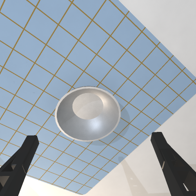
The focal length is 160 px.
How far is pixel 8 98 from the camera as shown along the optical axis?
0.845 feet

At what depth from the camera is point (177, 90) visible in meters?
0.276

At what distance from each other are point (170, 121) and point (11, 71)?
0.300 metres

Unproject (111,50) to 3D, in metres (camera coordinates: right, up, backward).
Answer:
(0.021, 0.072, -0.235)

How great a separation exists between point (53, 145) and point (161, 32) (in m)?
0.279

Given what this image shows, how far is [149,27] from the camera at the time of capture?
0.227 m

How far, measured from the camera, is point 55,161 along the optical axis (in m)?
0.333

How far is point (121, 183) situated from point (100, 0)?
1.290ft

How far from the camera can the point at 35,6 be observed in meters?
0.202

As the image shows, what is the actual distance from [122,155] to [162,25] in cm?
26.3

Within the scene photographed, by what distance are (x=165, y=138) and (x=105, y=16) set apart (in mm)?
267

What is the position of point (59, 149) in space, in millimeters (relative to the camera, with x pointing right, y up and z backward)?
(-78, -105, -318)

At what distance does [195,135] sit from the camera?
335 millimetres

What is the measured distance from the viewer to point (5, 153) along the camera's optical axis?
1.020 feet

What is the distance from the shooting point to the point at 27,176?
13.60 inches

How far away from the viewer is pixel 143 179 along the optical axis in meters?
0.389

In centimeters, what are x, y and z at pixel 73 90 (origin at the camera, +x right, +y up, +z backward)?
(-3.5, 1.0, -22.3)
